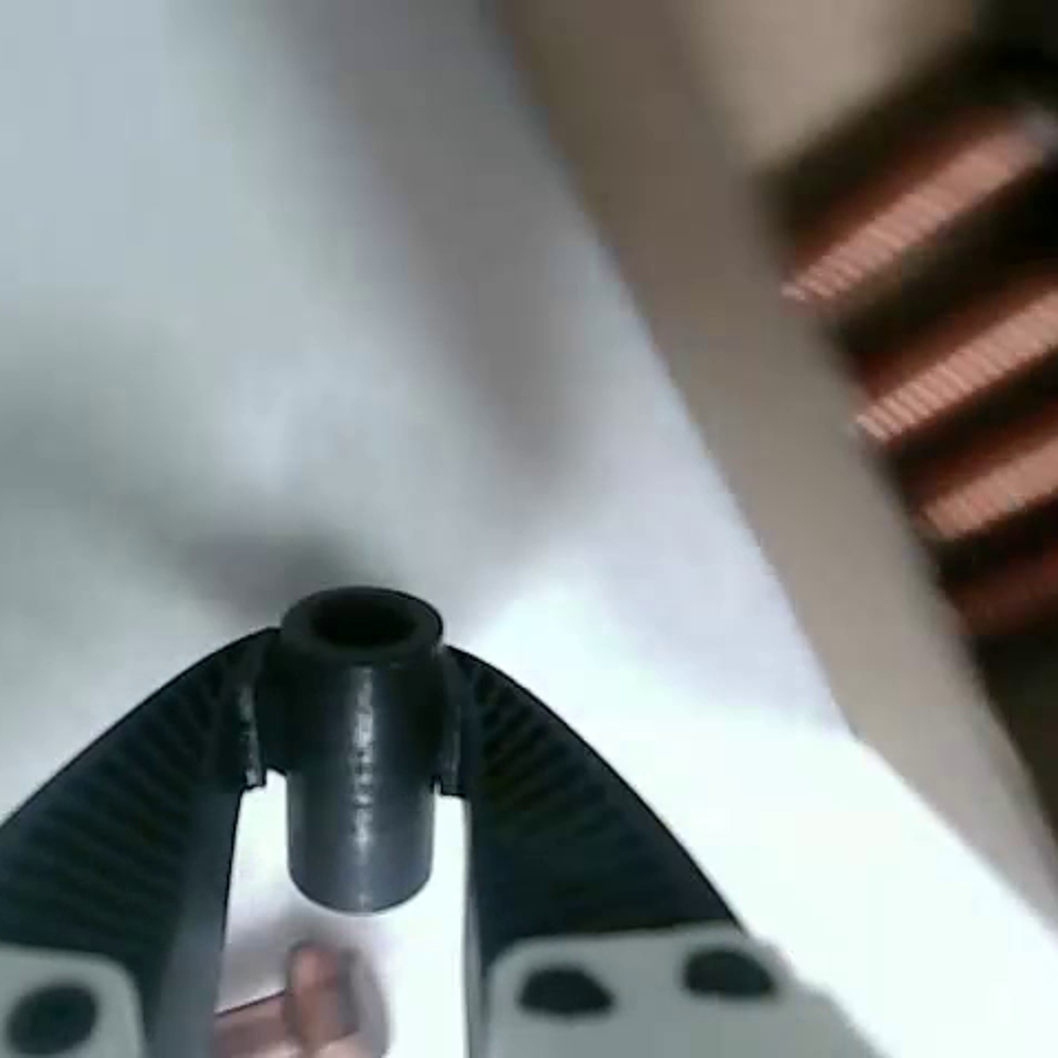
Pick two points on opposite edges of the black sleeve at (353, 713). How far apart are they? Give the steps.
True size ≈ 4.1 cm
Edge pixels: (353, 587), (353, 913)
Apparent size = 913 - 587 = 326 px
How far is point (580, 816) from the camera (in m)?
0.10
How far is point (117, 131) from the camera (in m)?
0.11
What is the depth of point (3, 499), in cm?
12.5
